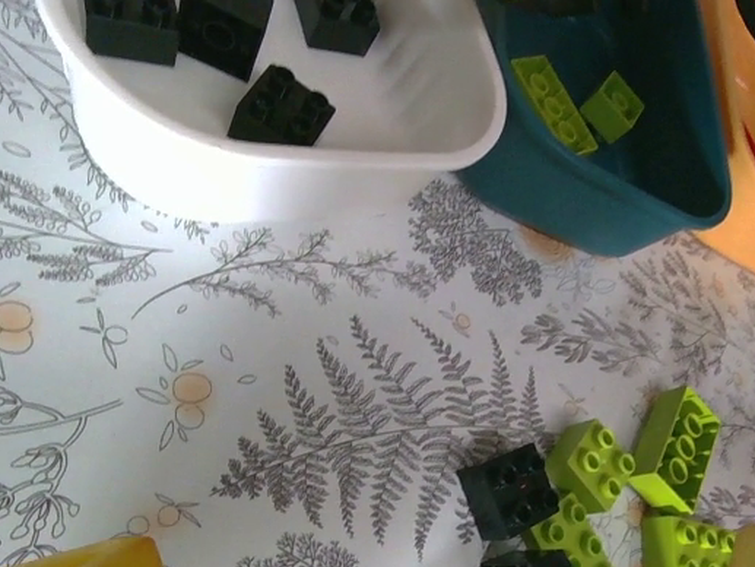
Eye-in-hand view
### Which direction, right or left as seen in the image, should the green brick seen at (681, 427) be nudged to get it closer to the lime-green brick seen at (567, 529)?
Left.

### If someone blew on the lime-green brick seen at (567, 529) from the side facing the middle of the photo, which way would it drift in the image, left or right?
Right.

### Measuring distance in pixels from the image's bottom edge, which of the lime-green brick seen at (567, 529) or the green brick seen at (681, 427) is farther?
The green brick.

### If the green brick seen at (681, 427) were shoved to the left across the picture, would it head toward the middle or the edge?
The middle.

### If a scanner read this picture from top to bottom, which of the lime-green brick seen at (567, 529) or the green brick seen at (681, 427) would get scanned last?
The lime-green brick.

